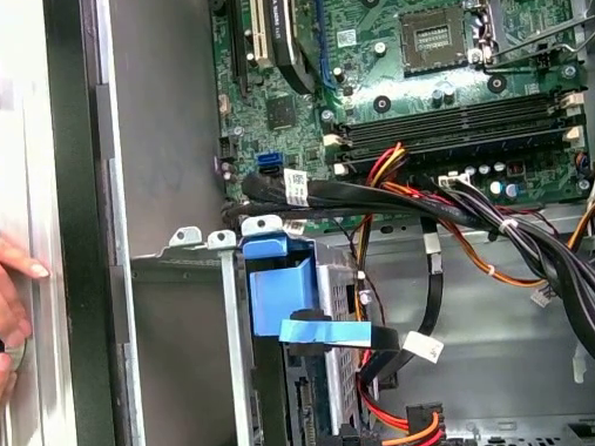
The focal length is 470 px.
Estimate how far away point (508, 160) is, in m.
0.292
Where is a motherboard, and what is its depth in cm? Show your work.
Pixel: (466, 75)
Opposite edges: (218, 97), (582, 97)
Span in the image = 582 − 218 = 364 px
Actual span ≈ 23.9 cm
Depth = focal length × actual span / span in the image = 470 × 23.9 / 364 = 30.9 cm
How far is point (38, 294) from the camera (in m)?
0.400
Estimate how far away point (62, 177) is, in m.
0.189
